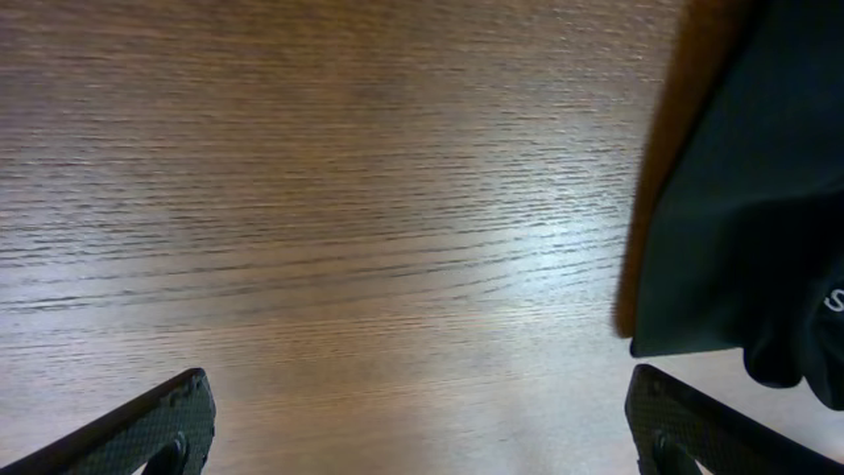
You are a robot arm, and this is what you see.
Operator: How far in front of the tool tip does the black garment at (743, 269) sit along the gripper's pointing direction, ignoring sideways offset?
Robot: 0.092m
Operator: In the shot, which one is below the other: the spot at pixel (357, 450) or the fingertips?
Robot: The spot at pixel (357, 450)
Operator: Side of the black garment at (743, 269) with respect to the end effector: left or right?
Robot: Right
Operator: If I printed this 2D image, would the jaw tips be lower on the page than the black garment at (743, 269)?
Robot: Yes
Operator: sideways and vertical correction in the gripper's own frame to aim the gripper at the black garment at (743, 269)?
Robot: Right by 0.142m and down by 0.023m
